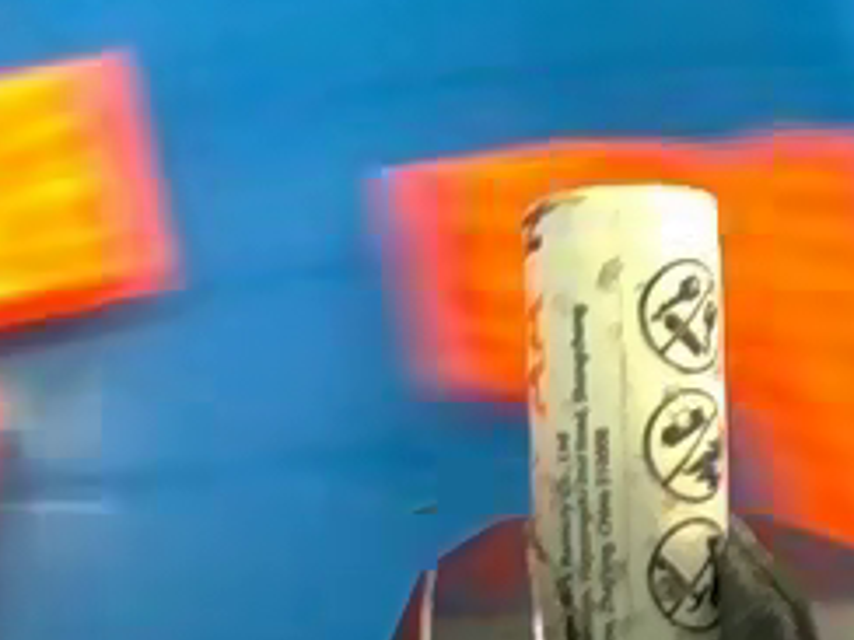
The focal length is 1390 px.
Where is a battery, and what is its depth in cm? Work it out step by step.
Position in the image: (624, 536)
Opposite edges: (536, 540), (725, 534)
Apparent size = sqrt((725 - 536)^2 + (540 - 534)^2) = 189 px
Actual size: about 1.3 cm
Depth = focal length * actual size / apparent size = 1390 * 1.3 / 189 = 9.6 cm
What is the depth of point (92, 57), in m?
0.173
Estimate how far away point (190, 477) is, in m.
0.156
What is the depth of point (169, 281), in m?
0.164
